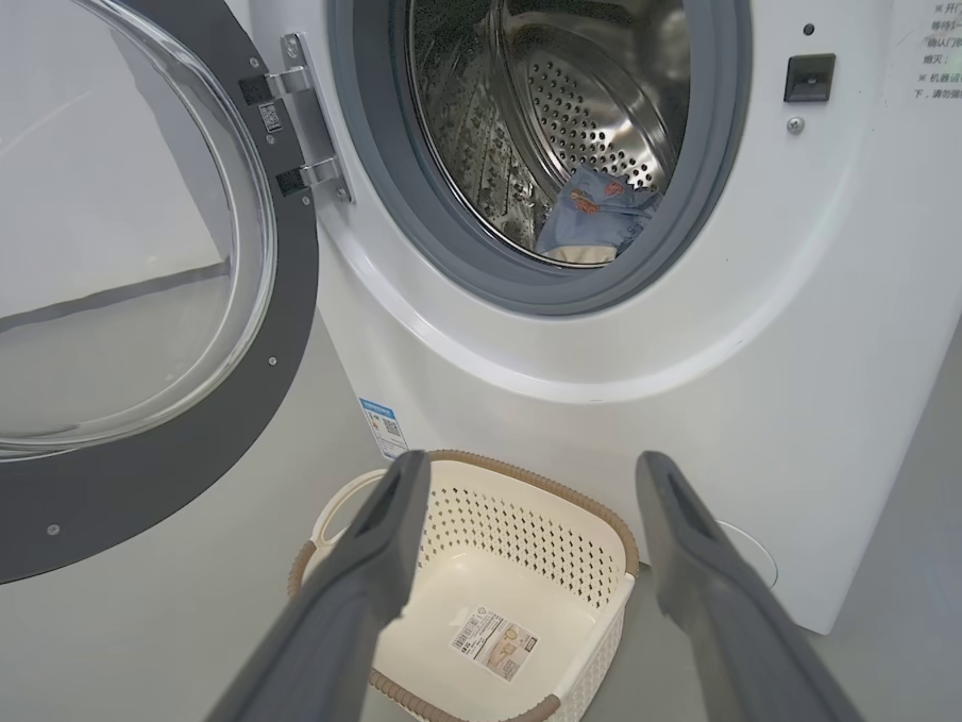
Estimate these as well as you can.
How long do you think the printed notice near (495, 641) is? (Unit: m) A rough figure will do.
0.07
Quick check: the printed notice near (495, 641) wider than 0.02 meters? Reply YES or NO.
YES.
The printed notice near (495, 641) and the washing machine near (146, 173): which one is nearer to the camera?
washing machine
